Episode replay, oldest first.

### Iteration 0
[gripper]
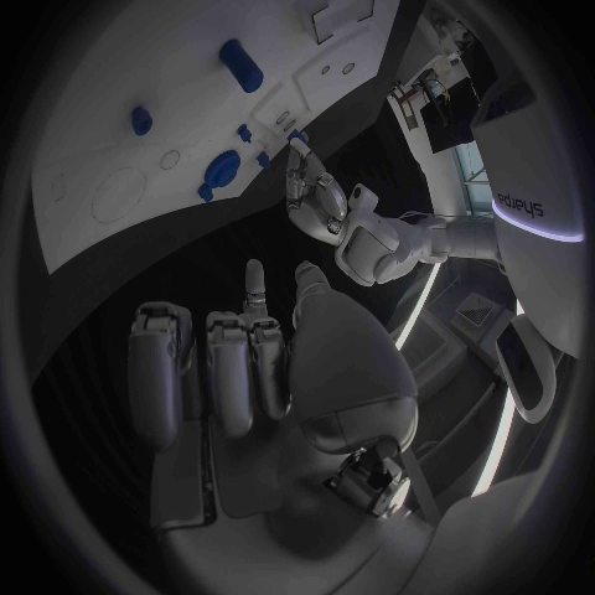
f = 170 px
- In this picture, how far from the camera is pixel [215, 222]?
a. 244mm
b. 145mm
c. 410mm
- c.
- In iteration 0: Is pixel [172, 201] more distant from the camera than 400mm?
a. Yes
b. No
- b.

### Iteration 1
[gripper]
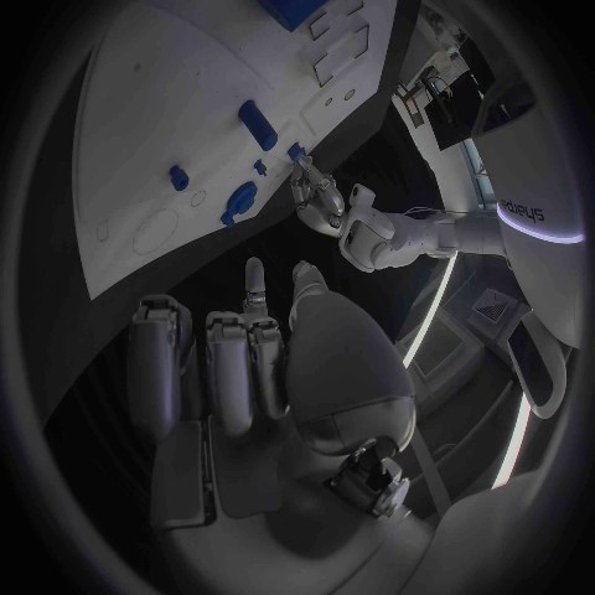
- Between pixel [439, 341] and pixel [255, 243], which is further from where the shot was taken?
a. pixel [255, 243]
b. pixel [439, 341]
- b.
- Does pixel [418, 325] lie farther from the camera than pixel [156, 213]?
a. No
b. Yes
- b.
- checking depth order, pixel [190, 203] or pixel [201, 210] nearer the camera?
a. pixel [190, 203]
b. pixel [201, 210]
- a.
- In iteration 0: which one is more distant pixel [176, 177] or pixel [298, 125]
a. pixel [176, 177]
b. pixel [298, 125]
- b.
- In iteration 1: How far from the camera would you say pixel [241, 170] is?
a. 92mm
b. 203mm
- b.
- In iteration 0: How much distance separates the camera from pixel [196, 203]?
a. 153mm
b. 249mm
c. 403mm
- b.
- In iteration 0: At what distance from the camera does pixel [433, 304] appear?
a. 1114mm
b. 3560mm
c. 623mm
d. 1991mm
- d.
